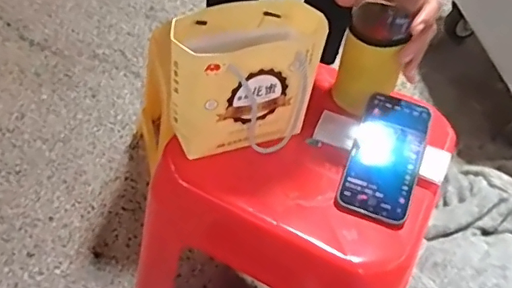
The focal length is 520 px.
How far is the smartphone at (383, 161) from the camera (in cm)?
60.2
